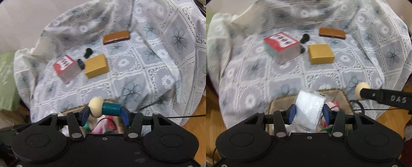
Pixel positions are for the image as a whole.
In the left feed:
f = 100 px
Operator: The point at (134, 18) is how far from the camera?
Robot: about 373 mm
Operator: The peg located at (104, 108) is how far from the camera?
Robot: about 151 mm
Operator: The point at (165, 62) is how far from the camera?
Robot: about 279 mm
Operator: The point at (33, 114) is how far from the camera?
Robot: about 383 mm
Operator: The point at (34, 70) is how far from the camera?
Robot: about 527 mm
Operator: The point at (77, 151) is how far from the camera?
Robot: about 46 mm
